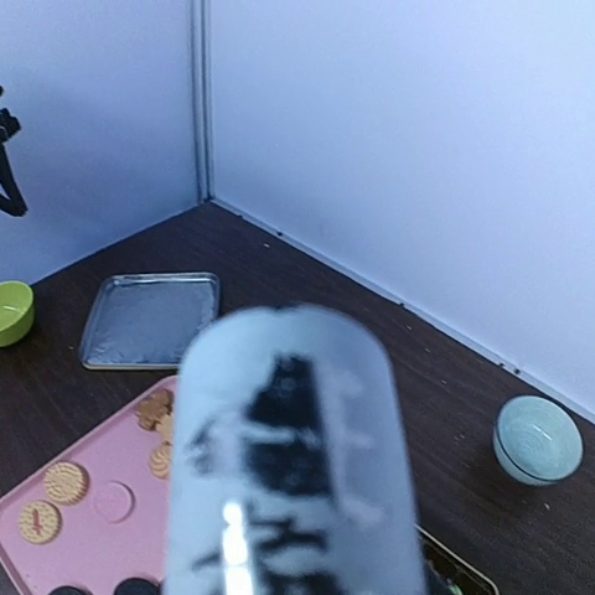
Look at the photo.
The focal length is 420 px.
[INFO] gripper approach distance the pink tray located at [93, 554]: 12.8 centimetres
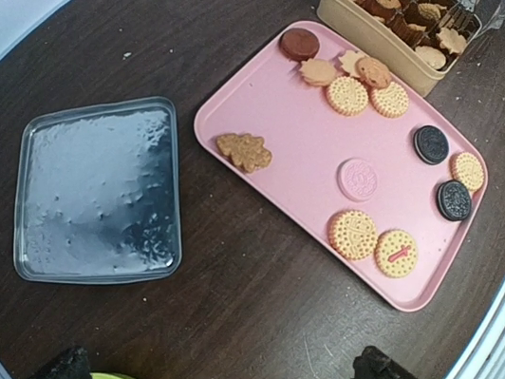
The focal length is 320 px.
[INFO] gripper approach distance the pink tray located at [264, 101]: 28.0 centimetres
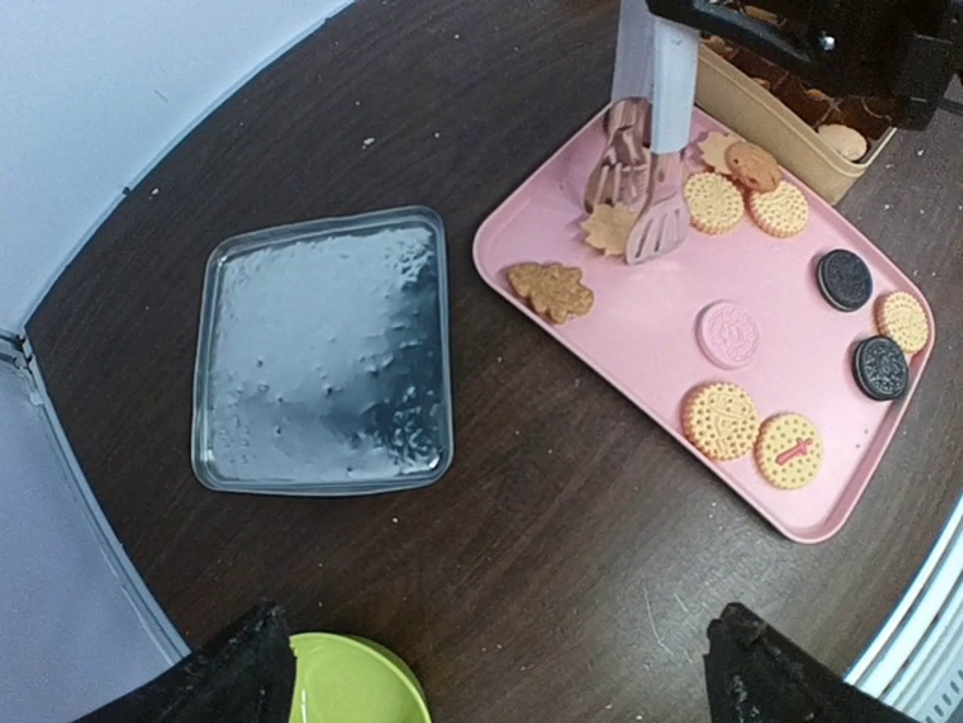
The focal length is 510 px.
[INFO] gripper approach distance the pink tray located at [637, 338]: 22.8 centimetres
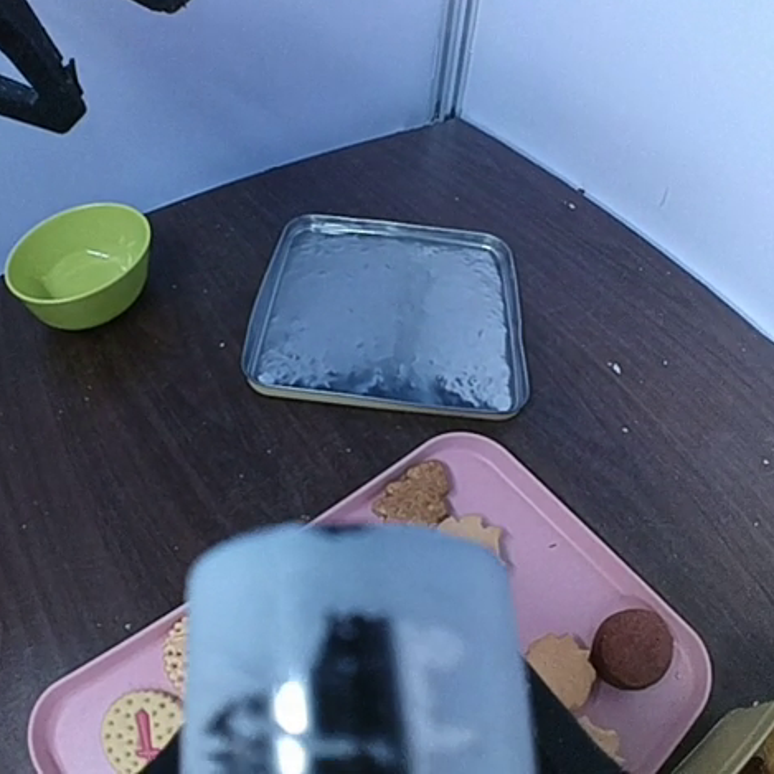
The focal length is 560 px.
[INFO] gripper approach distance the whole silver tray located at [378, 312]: 32.1 centimetres
